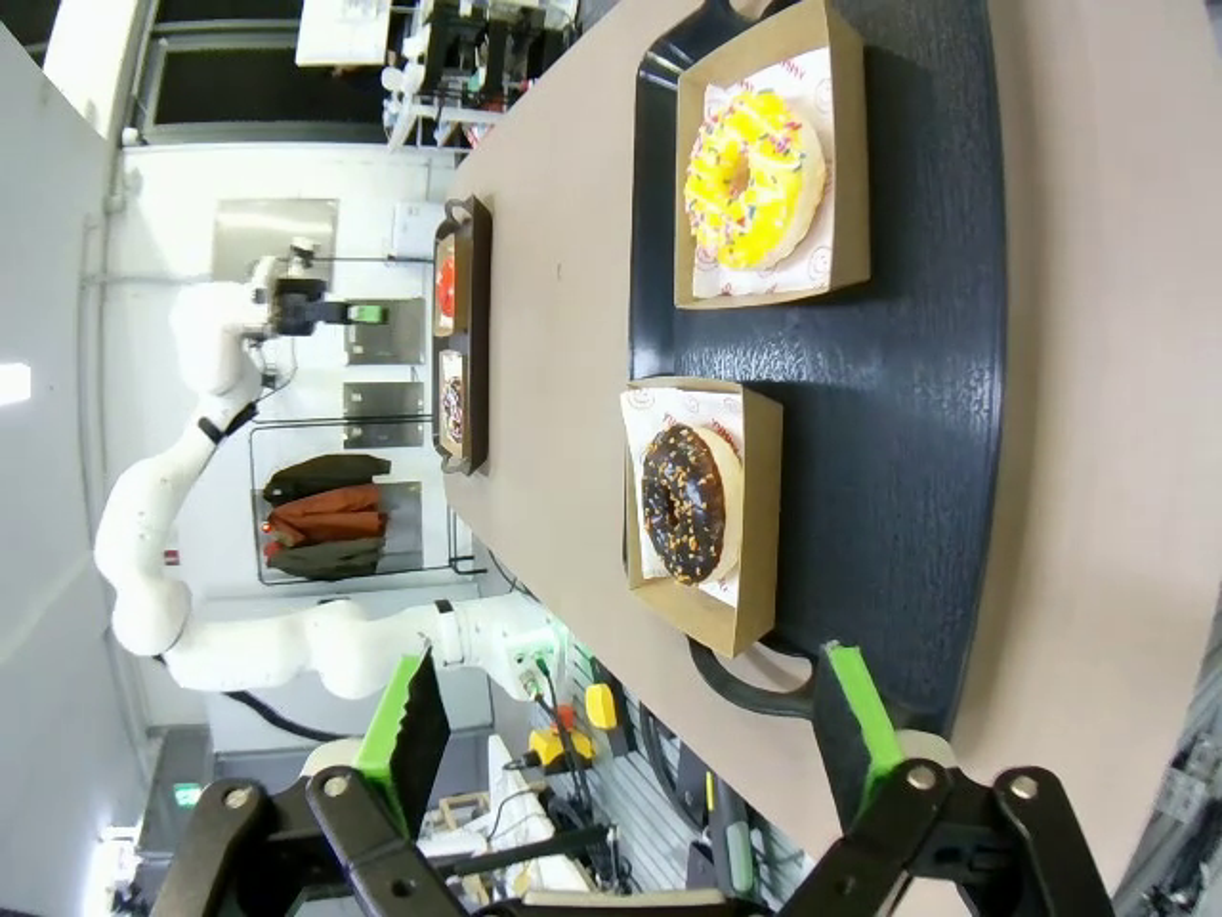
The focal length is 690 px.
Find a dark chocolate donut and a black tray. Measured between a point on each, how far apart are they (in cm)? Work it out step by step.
Dark chocolate donut: pixel (680, 482), depth ≈ 39.3 cm
Black tray: pixel (884, 373), depth ≈ 29.2 cm
Difference in the image plane ≈ 9.6 cm
Depth difference = 39.3 − 29.2 = 10.1 cm
Distance = √(difference in the image plane² + depth difference²) = √(9.6² + 10.1²) = 13.9 cm
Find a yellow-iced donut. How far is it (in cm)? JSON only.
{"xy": [757, 172], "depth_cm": 30.6}
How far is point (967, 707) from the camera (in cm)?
25.8
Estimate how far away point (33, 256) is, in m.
2.329
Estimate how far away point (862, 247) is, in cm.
28.4
